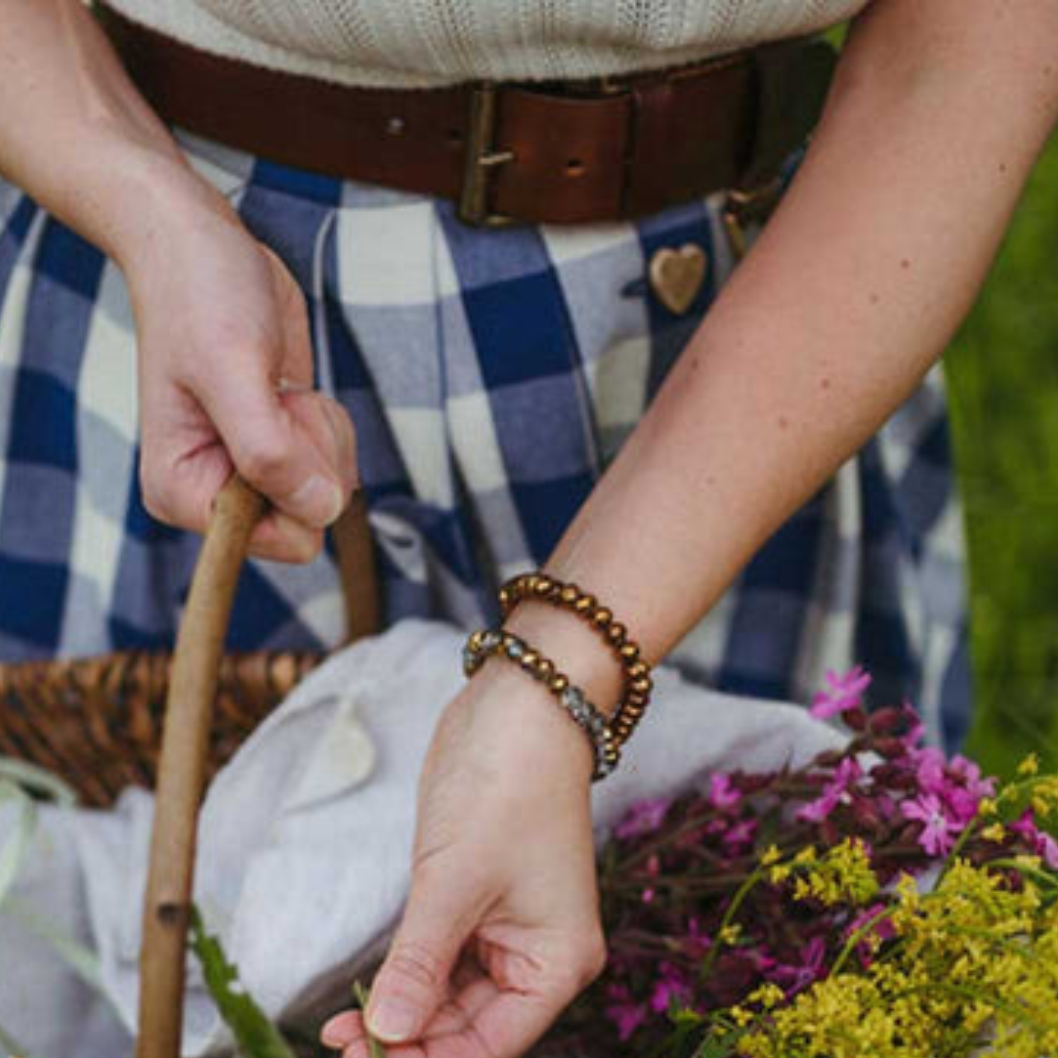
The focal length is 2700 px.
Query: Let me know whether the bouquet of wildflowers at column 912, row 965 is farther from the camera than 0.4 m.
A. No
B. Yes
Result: B
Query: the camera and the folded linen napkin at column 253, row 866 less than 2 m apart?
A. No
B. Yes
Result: B
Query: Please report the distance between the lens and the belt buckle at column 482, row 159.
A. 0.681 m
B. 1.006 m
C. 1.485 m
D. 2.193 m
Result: B
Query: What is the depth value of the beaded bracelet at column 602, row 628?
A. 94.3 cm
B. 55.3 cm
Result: A
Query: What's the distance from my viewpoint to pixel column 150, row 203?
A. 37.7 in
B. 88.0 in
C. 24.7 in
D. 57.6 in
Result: A
